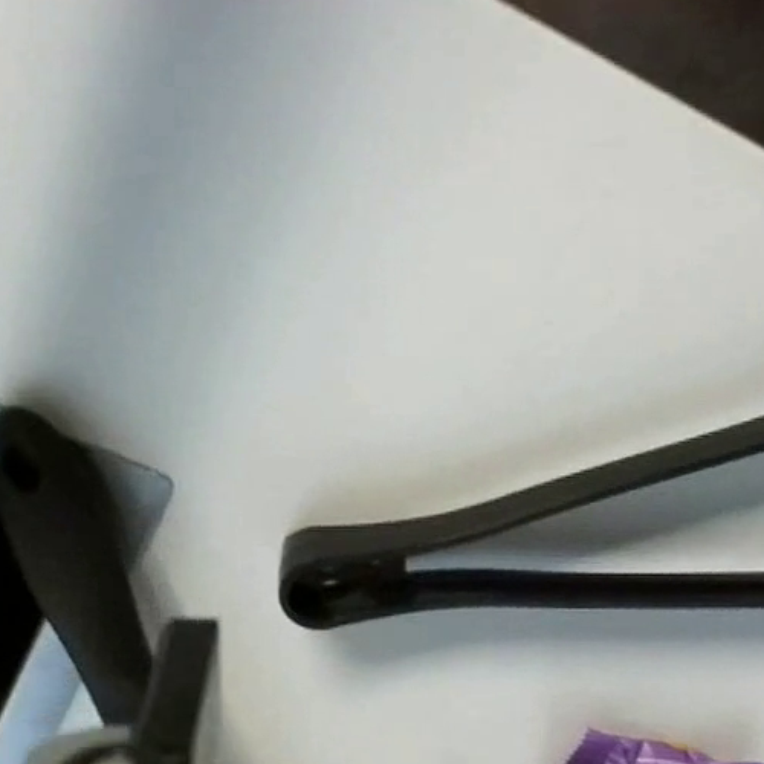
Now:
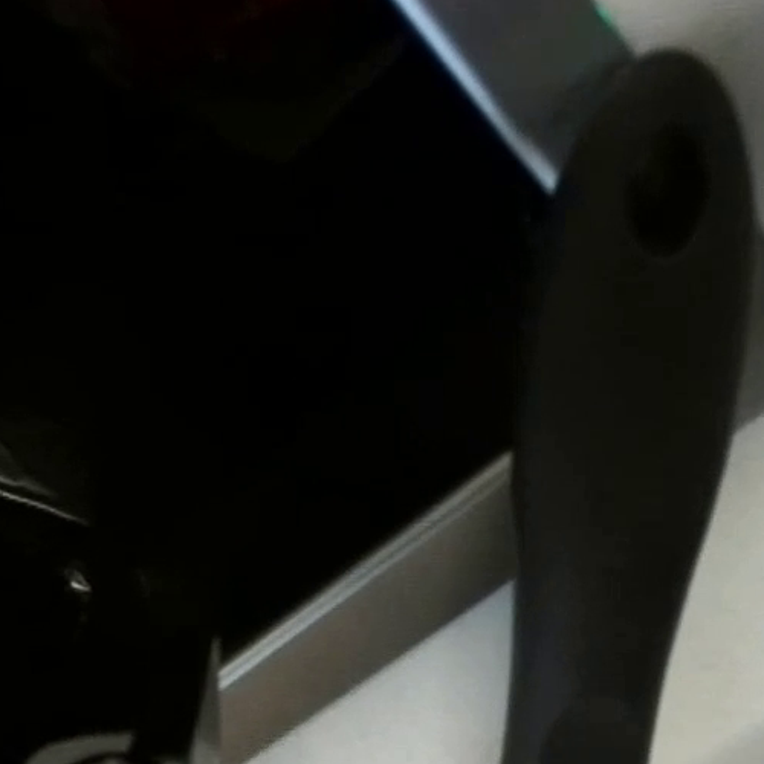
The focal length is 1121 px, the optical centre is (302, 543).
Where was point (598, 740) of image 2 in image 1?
[133, 702]
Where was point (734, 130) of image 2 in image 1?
[41, 429]
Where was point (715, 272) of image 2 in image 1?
[62, 487]
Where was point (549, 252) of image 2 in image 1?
out of view
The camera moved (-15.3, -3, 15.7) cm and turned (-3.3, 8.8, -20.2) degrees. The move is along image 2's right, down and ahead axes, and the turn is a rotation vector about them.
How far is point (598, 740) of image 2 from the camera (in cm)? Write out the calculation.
Match in image 1: (133, 702)
Lens distortion: small
Without the rotation = (133, 702) rotated by (3.3, -8.8, 20.2) degrees = (-79, 542)
Disparity in x = -79 - 598 = -677 px
Pixels from centre = -79 - 302 = -381 px
Depth = (focal length · move right - pixels from centre · move ahead) / disparity = (1121 · (-15.3) - (-381) · 15.7) / (-677) = (-17151.3 - (-5981.7)) / (-677) = -11169.6 / (-677) = 16.5 cm
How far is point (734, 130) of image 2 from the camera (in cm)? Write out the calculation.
Match in image 1: (41, 429)
Lens distortion: small
Without the rotation = (41, 429) rotated by (3.3, -8.8, 20.2) degrees = (-77, 238)
Disparity in x = -77 - 734 = -811 px
Pixels from centre = -77 - 302 = -379 px
Depth = (focal length · move right - pixels from centre · move ahead) / disparity = (1121 · (-15.3) - (-379) · 15.7) / (-811) = (-17151.3 - (-5950.3)) / (-811) = -11201 / (-811) = 13.8 cm
